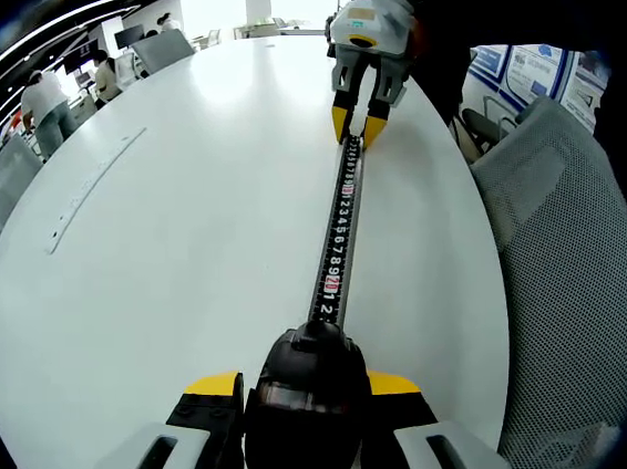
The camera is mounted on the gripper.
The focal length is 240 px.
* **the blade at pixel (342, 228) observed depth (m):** 0.21
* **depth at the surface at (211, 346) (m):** 0.15
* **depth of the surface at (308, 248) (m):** 0.20
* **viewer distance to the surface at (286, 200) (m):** 0.23
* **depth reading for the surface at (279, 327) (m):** 0.16
